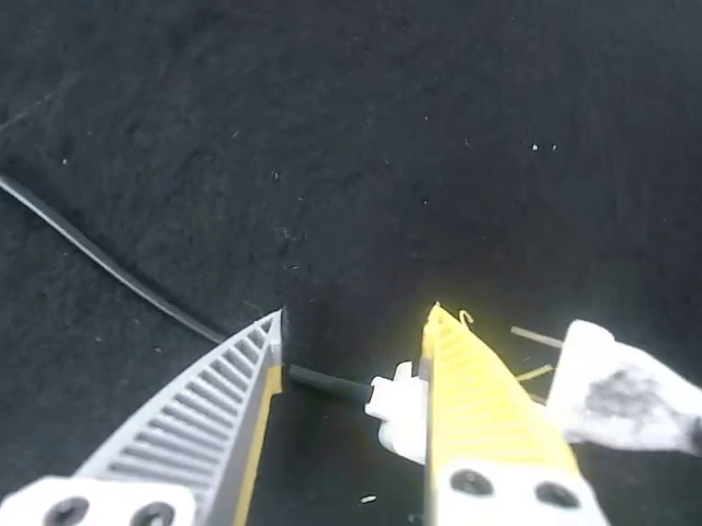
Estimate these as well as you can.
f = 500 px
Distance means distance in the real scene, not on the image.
<question>Between the spot at (467, 357) and the spot at (556, 246), how far is it?</question>
<answer>~10.5 centimeters.</answer>
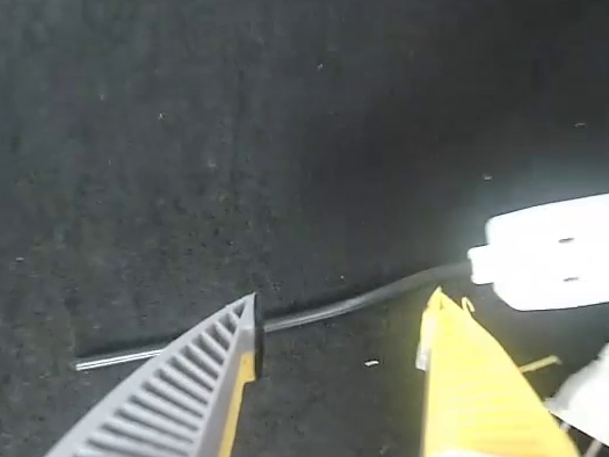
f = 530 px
<question>Between the bench @ (131, 104) and the socket block @ (577, 249), how far is it?</question>
<answer>~13.8 centimeters.</answer>
